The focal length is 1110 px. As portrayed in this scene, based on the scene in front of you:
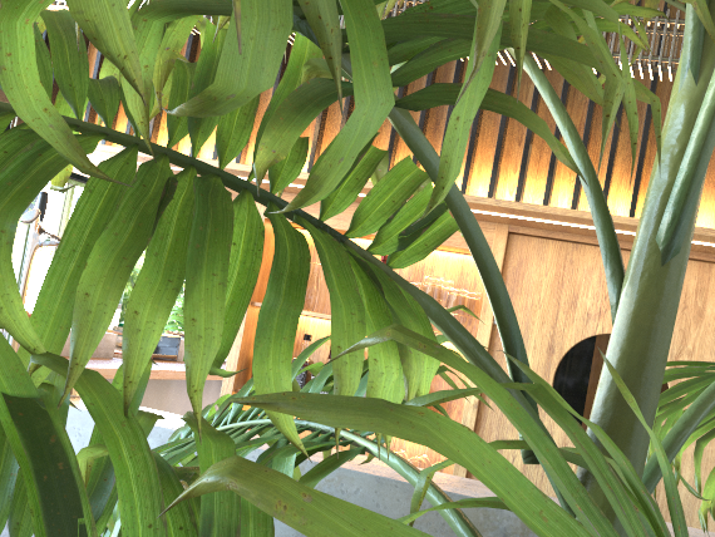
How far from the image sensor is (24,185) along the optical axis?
968 millimetres

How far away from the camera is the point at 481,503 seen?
73 cm

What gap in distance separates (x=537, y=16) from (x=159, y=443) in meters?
1.96

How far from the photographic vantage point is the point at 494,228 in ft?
14.8

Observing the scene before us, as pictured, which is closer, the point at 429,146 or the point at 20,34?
the point at 20,34

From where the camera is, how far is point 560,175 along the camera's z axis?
158 inches

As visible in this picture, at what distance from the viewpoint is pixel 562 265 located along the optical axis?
4.44 meters

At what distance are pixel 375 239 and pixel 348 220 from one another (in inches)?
136

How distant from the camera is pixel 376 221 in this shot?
1.25m

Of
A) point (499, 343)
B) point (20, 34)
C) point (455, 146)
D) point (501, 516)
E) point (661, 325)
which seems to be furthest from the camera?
point (499, 343)

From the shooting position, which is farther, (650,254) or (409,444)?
(409,444)

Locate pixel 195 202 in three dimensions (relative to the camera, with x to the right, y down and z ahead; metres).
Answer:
(-0.15, -0.06, 1.01)

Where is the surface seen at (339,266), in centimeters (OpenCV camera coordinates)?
(-2, 0, 106)

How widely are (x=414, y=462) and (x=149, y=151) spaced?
3.56m

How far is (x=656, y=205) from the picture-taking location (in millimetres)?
1295

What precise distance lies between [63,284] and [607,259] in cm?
67

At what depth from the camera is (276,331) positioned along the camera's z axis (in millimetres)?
1020

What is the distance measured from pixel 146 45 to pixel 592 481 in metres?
0.70

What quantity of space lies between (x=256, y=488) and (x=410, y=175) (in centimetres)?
90

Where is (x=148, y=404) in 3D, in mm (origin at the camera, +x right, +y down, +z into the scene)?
(-1382, 900, 7377)

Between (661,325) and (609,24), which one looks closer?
(661,325)

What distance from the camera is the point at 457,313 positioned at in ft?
15.0

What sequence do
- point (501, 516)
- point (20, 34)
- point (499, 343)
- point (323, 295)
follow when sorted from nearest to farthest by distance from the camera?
point (20, 34) < point (501, 516) < point (499, 343) < point (323, 295)
